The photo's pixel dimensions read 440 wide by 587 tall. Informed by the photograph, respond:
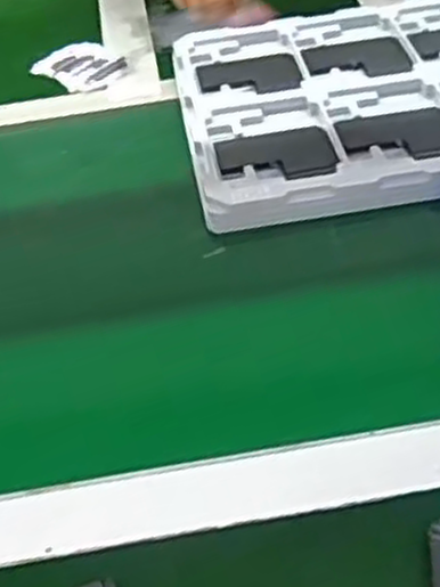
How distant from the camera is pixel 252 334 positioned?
640mm

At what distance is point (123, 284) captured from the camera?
635 millimetres

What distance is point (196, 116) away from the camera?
722 mm

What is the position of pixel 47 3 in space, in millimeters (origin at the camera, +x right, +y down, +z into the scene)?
(-191, -320, 948)

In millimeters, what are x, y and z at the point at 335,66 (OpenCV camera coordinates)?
(103, -203, 770)

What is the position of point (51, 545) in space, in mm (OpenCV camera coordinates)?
(-86, 128, 458)

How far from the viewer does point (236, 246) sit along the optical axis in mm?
641

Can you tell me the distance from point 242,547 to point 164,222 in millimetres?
283

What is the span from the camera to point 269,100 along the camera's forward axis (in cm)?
73.6

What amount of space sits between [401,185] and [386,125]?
0.083 metres

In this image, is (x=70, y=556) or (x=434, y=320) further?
(x=434, y=320)

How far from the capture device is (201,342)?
25.05 inches

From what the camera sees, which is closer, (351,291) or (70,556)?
(70,556)

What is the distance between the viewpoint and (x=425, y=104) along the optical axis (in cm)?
71.9

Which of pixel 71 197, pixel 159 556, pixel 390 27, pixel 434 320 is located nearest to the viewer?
pixel 159 556

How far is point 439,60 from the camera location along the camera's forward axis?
0.764 metres

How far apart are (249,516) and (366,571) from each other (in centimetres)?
6.8

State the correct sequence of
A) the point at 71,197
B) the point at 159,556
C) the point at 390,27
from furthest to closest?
the point at 390,27
the point at 71,197
the point at 159,556

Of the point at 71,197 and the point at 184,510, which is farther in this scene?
the point at 71,197

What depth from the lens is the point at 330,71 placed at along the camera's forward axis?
2.512 ft

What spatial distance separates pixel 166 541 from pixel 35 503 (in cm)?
7.7

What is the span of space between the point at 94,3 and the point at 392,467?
0.685 m

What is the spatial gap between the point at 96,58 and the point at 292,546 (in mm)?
557
